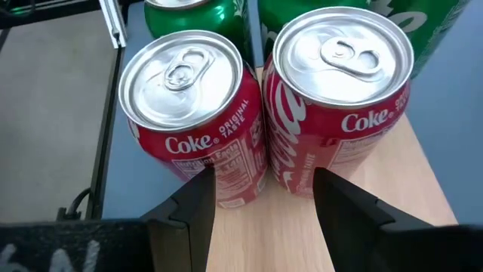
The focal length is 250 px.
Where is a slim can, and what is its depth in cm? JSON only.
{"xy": [219, 16], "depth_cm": 13.0}
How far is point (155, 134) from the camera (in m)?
0.09
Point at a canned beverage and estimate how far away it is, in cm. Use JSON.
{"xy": [190, 94], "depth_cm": 9.5}
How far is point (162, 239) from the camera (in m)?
0.05
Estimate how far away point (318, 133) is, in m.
0.10
